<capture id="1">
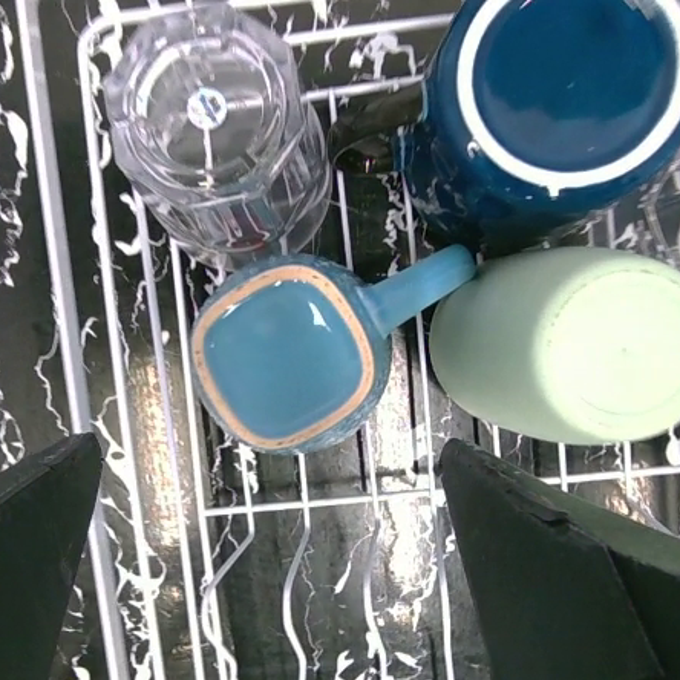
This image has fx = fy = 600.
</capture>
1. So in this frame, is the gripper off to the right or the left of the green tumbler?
Left
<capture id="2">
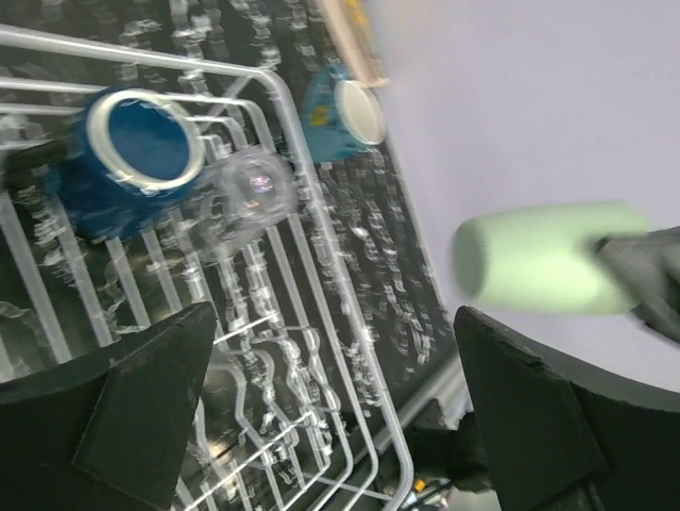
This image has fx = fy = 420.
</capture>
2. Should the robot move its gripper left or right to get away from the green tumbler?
Left
